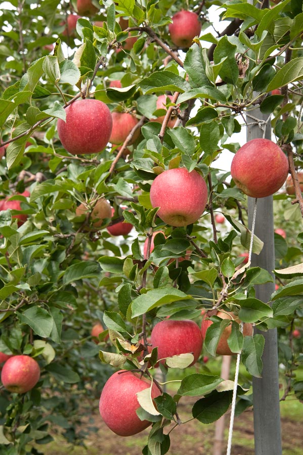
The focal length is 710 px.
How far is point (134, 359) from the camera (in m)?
0.986
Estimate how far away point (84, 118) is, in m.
1.107
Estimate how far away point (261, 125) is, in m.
1.157
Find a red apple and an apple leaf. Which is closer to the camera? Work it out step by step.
Red apple: at (124, 402), depth ≈ 98.1 cm
Apple leaf: at (156, 300), depth ≈ 88.9 cm
Comparison: 88.9 < 98.1
Closer: apple leaf
